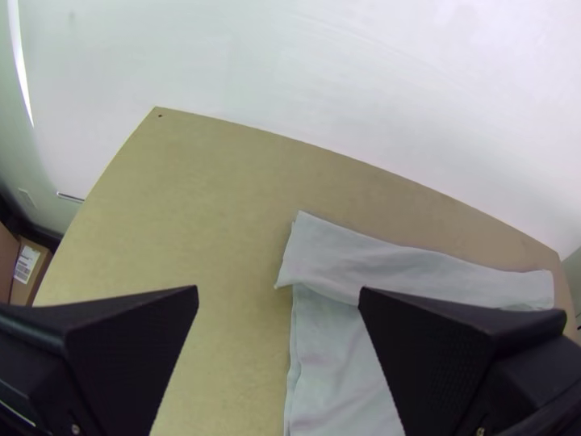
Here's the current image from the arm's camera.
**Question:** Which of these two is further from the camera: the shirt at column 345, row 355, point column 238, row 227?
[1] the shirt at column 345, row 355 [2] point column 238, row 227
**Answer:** [2] point column 238, row 227

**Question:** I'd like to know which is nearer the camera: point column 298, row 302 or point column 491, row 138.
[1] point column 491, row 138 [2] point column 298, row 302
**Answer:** [2] point column 298, row 302

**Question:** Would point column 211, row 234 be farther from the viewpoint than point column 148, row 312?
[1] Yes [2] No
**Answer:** [1] Yes

